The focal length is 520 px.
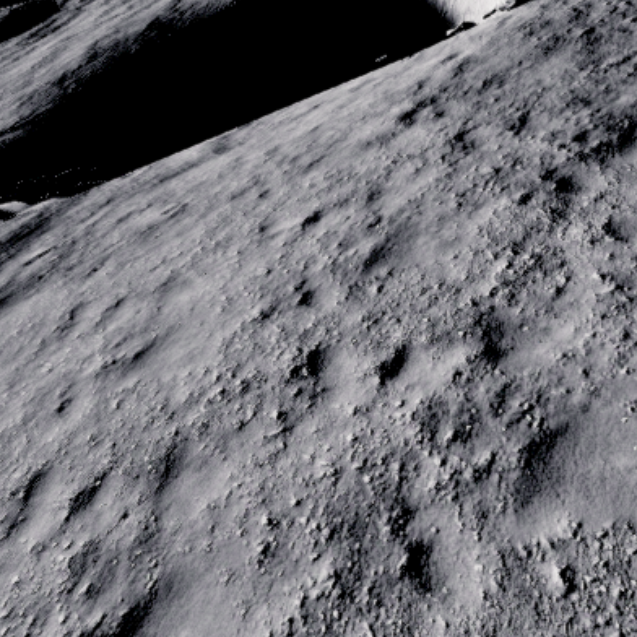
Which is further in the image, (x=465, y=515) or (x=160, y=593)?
(x=160, y=593)

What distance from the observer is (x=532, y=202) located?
25.5ft

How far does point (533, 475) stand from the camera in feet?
16.0

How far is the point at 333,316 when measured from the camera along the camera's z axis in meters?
7.34

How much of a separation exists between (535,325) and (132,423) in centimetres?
528

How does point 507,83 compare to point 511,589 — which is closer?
point 511,589

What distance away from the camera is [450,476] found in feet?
16.8

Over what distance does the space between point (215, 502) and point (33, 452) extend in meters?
3.36

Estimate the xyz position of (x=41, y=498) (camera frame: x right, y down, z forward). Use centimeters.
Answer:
(-360, 231, 660)

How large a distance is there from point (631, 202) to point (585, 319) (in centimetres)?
223

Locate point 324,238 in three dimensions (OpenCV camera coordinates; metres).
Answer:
(0.07, -1.40, 8.93)

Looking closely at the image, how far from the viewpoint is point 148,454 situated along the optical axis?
6557 mm

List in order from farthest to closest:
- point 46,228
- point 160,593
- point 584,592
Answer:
1. point 46,228
2. point 160,593
3. point 584,592

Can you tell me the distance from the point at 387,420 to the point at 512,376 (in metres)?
1.39

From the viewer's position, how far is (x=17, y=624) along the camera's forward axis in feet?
17.7

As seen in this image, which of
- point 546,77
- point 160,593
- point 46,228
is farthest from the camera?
point 46,228

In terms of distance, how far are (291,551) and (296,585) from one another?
1.03 ft

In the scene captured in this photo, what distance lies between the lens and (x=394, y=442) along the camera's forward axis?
5571 millimetres

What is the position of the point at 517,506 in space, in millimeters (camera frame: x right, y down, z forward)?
(1693, 1606, 4741)

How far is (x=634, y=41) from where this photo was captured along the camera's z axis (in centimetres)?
1047

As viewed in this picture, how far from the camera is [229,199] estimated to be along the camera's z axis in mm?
11457

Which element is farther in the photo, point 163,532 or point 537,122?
point 537,122

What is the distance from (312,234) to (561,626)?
6560 mm
